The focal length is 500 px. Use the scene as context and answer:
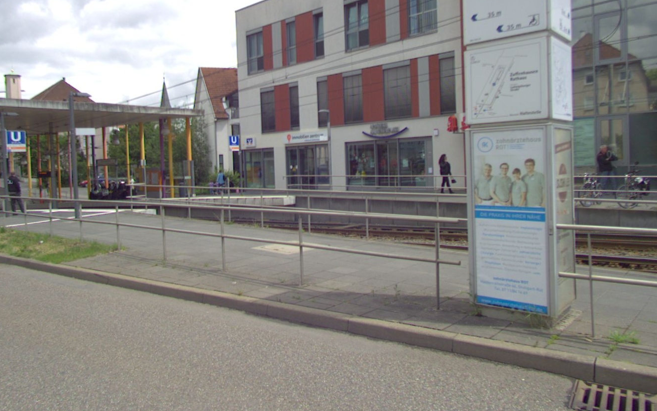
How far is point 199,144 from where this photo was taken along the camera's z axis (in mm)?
50860

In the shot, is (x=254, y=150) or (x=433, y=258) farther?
(x=254, y=150)

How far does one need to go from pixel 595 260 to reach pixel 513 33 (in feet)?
6.61

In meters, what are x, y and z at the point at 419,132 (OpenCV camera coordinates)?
(4.52, -3.63, 25.77)

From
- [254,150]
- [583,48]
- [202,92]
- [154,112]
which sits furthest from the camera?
[202,92]

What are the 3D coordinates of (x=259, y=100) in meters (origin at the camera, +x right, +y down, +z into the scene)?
(-4.64, -6.85, 32.66)

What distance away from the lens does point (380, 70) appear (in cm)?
2682

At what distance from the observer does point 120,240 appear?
10570 mm

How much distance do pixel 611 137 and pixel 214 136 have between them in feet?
148

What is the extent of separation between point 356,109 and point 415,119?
12.3 ft

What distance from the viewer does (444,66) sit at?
2476 cm

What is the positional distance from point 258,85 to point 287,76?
8.88 ft

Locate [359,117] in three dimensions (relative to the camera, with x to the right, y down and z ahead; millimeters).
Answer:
(1715, -4820, 28044)

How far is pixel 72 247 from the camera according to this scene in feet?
32.1

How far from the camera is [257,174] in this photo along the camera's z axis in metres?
40.5

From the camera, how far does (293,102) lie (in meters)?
30.8

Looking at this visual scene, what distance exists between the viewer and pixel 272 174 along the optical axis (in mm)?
39841

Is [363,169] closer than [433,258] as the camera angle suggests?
No

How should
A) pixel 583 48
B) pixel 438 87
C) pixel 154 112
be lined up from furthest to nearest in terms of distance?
pixel 154 112
pixel 438 87
pixel 583 48

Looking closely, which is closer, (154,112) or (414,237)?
(414,237)

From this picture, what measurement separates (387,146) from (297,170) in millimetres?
6514

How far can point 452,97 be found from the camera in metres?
24.7

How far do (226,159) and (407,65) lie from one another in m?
28.7
